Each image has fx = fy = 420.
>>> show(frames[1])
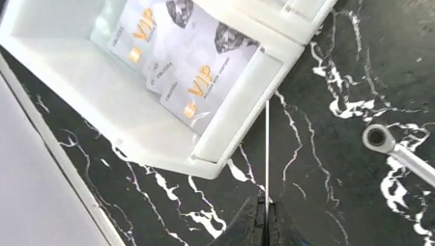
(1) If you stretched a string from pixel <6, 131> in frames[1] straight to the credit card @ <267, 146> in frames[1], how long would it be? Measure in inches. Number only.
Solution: 11.1
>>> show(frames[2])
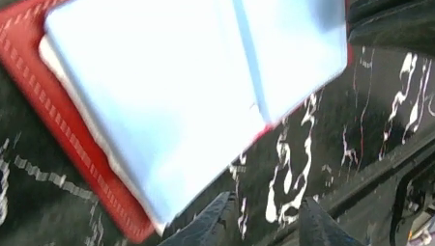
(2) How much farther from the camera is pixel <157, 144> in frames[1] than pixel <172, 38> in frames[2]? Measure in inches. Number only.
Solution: 5.6
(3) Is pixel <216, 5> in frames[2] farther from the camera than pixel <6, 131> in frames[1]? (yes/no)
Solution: No
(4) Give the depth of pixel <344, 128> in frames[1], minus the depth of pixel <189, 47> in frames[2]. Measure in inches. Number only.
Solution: 5.2
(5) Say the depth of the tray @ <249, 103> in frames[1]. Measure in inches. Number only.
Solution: 11.3
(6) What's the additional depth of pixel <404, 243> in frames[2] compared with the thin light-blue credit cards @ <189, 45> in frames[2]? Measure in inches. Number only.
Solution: 11.1
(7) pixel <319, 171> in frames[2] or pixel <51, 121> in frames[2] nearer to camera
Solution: pixel <51, 121> in frames[2]
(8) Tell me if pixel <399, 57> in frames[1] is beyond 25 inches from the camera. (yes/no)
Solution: No
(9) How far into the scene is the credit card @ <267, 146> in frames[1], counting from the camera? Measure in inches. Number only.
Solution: 12.9
